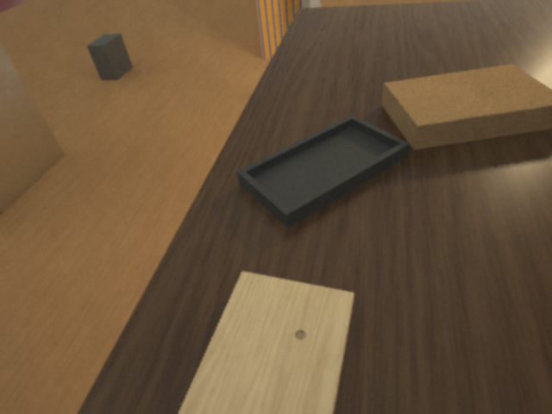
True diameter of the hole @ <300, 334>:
0.6 cm
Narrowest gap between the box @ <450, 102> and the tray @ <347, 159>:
1.2 cm
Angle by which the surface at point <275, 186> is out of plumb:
90 deg
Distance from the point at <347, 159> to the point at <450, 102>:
12.1 cm
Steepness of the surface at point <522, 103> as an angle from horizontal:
0 deg
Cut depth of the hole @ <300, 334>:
0.3 cm
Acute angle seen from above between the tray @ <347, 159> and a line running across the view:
36 deg
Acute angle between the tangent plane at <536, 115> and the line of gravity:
0 deg
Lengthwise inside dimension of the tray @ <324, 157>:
13.1 cm
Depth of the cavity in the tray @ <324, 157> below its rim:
0.9 cm
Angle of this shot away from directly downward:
48 deg
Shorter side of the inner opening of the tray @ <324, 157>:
6.4 cm
